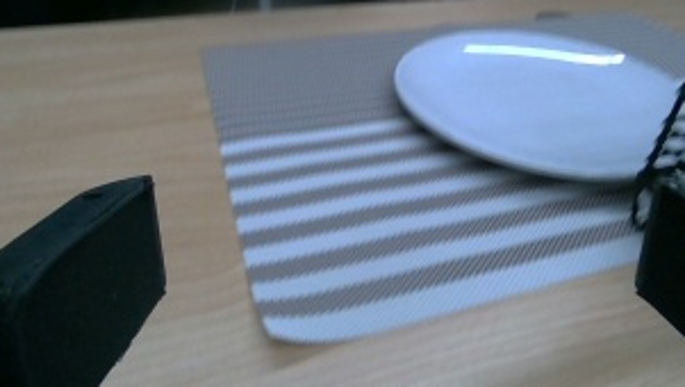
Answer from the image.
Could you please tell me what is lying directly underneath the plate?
A striped placemat
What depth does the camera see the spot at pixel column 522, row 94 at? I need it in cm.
35.1 cm.
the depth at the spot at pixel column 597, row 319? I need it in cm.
20.5 cm.
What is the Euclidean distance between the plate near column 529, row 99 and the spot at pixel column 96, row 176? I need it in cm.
28.4 cm.
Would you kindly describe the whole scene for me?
A pale, shiny plate rests on a grey and white placemat, part of which is striped, on a light wooden surface. Dark gripper fingers show at the left and right edges, and a black-and-white patterned item is partly visible at the right. The picture is somewhat blurry.
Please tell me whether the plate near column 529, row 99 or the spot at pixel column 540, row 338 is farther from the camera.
The plate near column 529, row 99.
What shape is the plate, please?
Round
